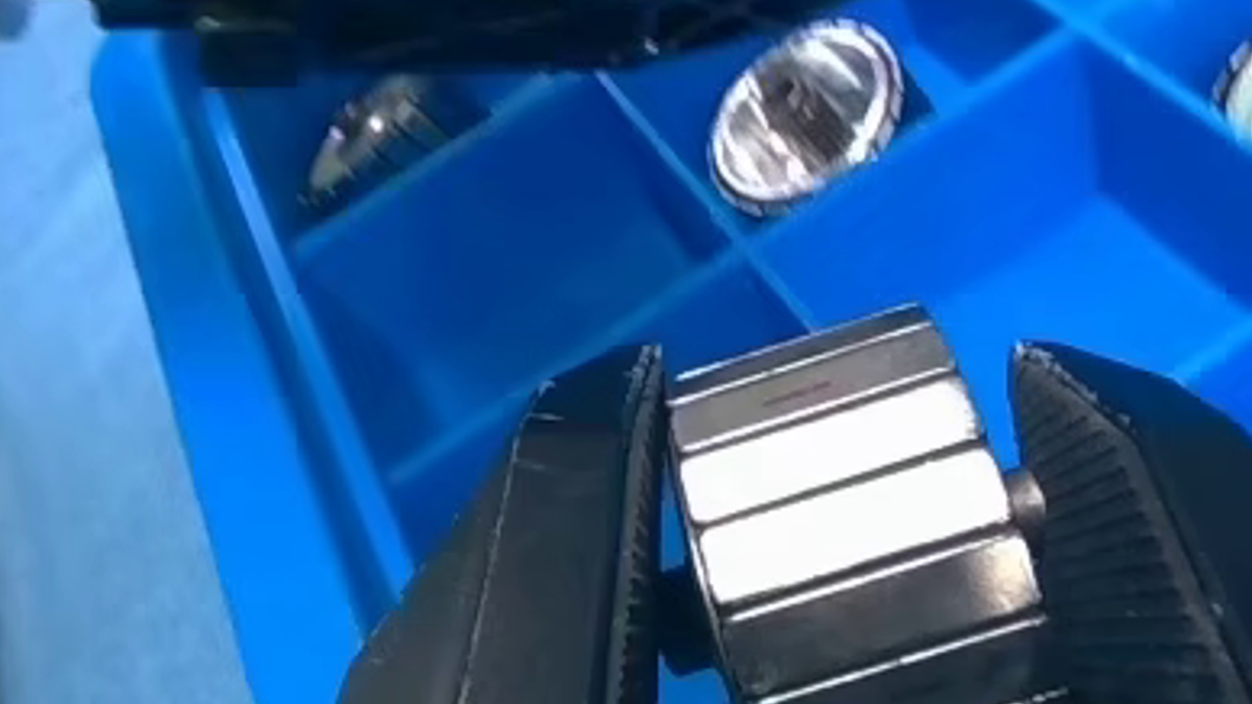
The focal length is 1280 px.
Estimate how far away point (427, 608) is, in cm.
7.0
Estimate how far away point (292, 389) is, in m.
0.16
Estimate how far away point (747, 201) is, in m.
0.20
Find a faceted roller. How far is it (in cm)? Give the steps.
Position in the image: (853, 550)
Edges: (703, 606), (1038, 522)
Size in the image = √((1038 − 703)² + (606 − 522)²) = 345 px
True size ≈ 2.4 cm
Distance = focal length × true size / size in the image = 1280 × 2.4 / 345 = 8.9 cm
